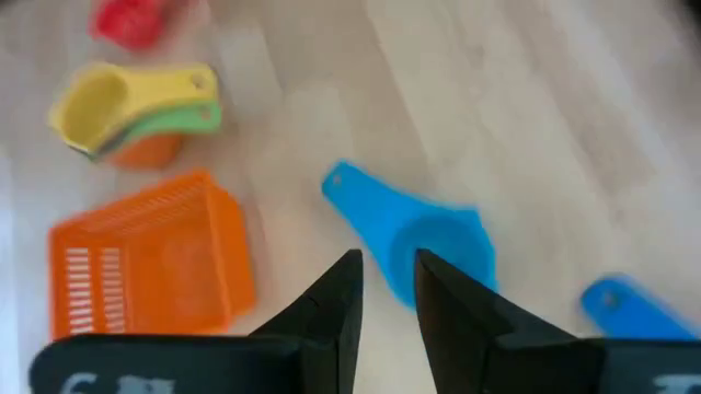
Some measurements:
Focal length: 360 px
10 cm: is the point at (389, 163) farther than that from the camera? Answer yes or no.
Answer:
Yes
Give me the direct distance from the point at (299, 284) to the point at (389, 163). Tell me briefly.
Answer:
I'd say 11.5 cm.
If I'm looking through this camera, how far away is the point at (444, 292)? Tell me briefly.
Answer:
It's roughly 7.7 cm from the lens.
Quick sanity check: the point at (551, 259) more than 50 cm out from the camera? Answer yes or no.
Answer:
No
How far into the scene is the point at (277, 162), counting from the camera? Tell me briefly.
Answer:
About 29.9 cm.
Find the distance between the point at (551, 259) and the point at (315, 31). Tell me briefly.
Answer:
Straight line: 26.3 cm.
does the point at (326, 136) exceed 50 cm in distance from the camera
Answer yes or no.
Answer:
No
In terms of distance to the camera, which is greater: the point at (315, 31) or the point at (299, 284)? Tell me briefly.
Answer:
It would be the point at (315, 31).
